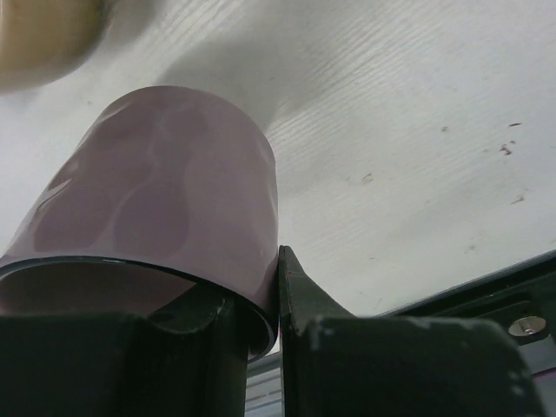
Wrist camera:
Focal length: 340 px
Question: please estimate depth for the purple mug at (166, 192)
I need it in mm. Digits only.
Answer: 93

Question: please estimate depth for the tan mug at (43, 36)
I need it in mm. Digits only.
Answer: 104

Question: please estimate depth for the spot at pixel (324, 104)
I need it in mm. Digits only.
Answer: 190

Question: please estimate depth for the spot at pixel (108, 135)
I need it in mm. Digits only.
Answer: 111

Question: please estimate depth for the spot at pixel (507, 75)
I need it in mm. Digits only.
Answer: 176

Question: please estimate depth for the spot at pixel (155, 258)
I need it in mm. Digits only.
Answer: 81

